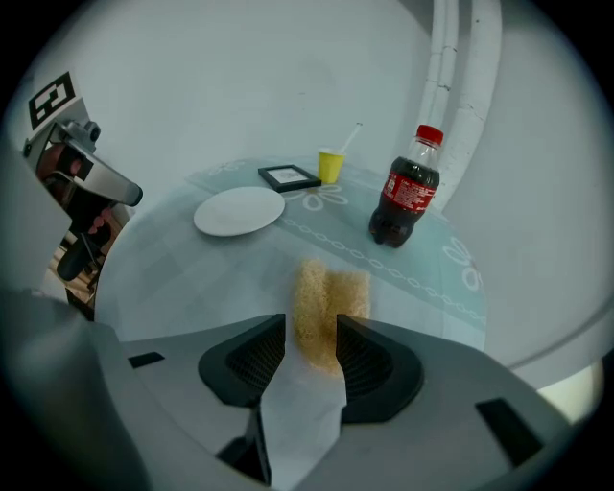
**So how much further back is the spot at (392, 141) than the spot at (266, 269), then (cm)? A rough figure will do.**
46 cm

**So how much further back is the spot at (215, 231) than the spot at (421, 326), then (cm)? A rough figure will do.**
7 cm

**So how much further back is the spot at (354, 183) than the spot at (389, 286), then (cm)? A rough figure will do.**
22 cm

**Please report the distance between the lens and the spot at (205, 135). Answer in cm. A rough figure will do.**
45 cm

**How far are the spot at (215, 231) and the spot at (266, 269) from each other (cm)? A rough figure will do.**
10 cm

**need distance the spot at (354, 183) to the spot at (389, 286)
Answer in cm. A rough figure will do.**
31 cm

